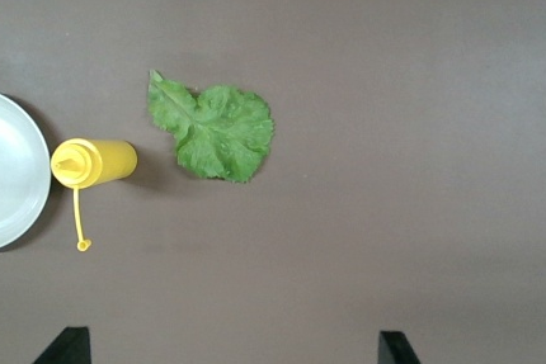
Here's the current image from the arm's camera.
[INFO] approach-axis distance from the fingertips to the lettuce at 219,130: 435 millimeters.
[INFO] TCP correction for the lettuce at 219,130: Left: 47 millimeters; up: 50 millimeters.
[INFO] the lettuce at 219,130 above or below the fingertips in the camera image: Above.
